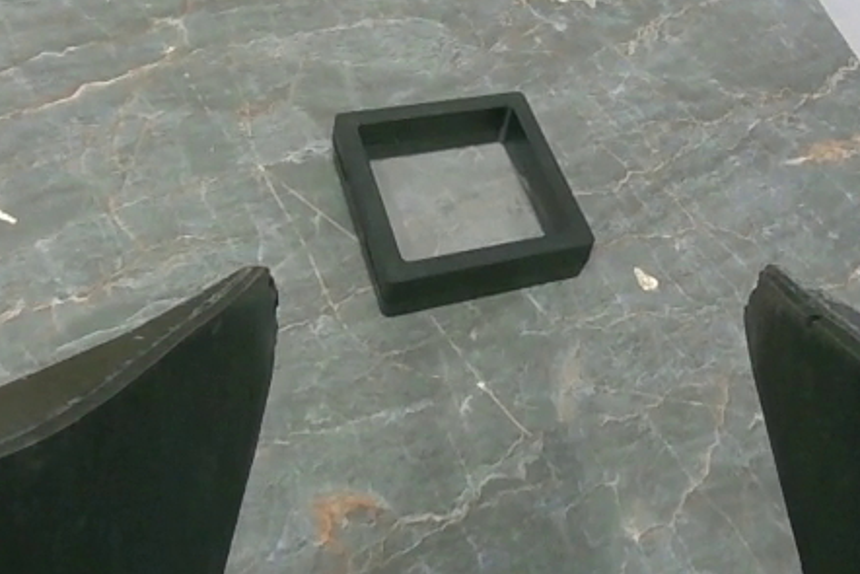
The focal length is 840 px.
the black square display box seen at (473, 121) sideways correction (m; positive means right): -0.015
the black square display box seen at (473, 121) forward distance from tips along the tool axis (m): 0.125
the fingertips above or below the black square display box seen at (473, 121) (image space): below
